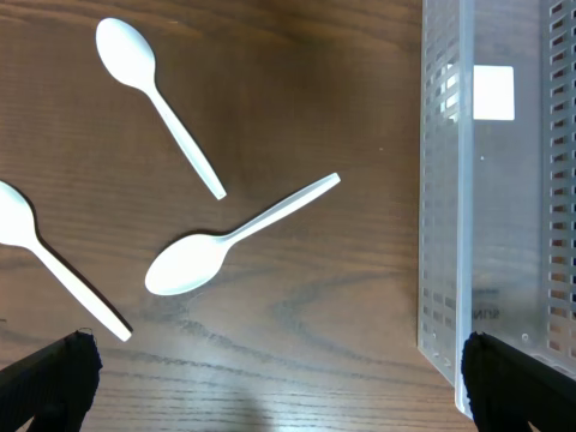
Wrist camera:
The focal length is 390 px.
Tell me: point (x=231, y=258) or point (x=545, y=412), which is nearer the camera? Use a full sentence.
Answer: The nearer to the camera, of point (x=231, y=258) and point (x=545, y=412), is point (x=545, y=412).
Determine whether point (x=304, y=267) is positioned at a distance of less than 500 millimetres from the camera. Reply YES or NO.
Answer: YES.
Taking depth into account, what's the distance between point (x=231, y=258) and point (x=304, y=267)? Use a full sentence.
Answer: The direct distance between point (x=231, y=258) and point (x=304, y=267) works out to 58 millimetres.
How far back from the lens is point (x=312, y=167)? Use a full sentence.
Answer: As far as I can tell, point (x=312, y=167) is 312 millimetres from the camera.
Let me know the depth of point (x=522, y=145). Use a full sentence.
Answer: The range from the camera to point (x=522, y=145) is 327 millimetres.
